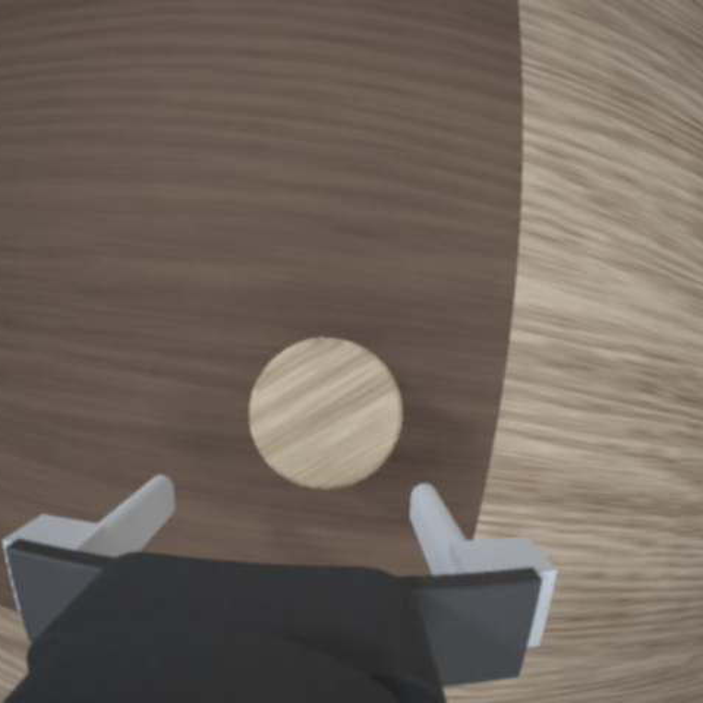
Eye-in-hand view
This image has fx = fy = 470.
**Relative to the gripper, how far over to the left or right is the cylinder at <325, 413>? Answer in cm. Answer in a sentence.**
The TCP must translate sideways to align with the cylinder at <325, 413>, by 1.1 cm to the right.

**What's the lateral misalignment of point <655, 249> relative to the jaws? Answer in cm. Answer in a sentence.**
The TCP must translate sideways to align with point <655, 249>, by 16.5 cm to the right.

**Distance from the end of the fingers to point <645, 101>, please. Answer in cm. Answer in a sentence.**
The gap between the jaw tips and point <645, 101> is about 25.0 cm.

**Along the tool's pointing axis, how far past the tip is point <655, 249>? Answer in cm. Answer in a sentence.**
The axial distance from the jaws to point <655, 249> is 4.7 cm.

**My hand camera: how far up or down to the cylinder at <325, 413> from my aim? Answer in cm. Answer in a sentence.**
In the end effector frame, the vertical misalignment between the approach axis and the cylinder at <325, 413> is 3.0 cm up.

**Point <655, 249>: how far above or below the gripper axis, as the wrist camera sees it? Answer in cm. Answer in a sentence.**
Aligning the fingers with point <655, 249>, as seen in the wrist camera, takes a vertical move of 9.3 cm up.

